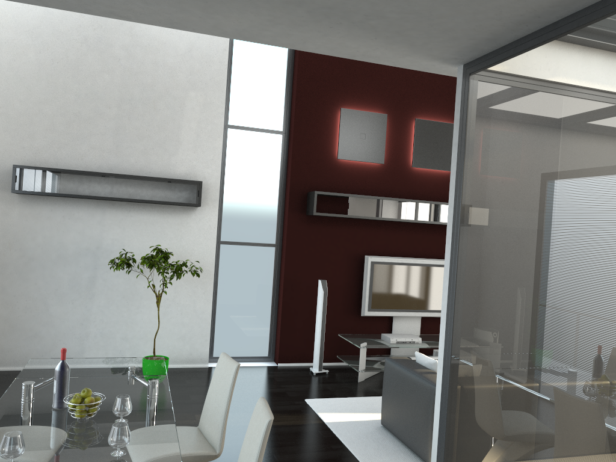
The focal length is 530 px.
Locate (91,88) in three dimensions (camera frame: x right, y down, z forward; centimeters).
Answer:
(-250, -165, 617)

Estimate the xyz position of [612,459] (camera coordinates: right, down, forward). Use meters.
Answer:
(1.00, 0.75, 1.75)

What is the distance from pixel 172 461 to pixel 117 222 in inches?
173

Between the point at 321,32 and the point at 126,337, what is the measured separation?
5032 mm

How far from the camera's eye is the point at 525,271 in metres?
2.20

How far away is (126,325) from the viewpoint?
6355 mm

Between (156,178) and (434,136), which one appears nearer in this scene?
(156,178)

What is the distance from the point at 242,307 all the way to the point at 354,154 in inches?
98.9

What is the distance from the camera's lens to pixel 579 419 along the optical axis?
1.90 metres

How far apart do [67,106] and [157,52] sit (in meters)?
1.22

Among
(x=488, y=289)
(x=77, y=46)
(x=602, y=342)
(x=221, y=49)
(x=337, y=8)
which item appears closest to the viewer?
(x=602, y=342)

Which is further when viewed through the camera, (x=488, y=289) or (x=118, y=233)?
(x=118, y=233)

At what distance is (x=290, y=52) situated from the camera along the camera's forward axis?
7084 mm

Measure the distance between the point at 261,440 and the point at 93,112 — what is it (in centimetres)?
502

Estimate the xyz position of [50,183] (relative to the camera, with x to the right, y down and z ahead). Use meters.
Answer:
(-2.80, -0.51, 5.80)

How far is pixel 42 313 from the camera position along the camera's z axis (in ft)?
19.9

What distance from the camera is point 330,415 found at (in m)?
5.18

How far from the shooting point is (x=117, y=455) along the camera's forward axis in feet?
7.88

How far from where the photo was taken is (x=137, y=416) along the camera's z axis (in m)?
2.89

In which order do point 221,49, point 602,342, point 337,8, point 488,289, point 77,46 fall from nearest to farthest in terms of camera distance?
point 602,342 → point 337,8 → point 488,289 → point 77,46 → point 221,49

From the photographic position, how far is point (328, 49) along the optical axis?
2.62m

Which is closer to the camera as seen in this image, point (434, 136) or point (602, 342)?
point (602, 342)

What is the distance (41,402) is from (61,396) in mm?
194
